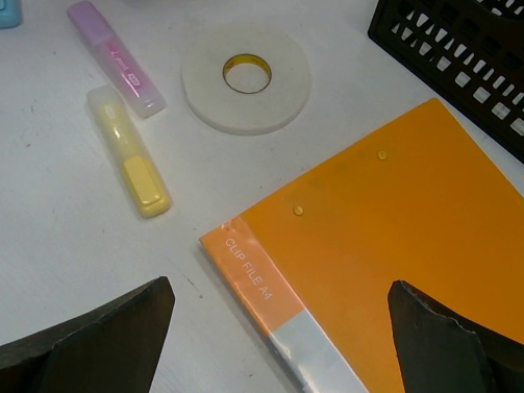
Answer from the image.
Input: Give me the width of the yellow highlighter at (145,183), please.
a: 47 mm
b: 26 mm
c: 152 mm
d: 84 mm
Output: b
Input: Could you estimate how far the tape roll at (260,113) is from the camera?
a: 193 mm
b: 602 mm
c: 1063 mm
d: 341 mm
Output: d
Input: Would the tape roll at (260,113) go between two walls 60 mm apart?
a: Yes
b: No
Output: b
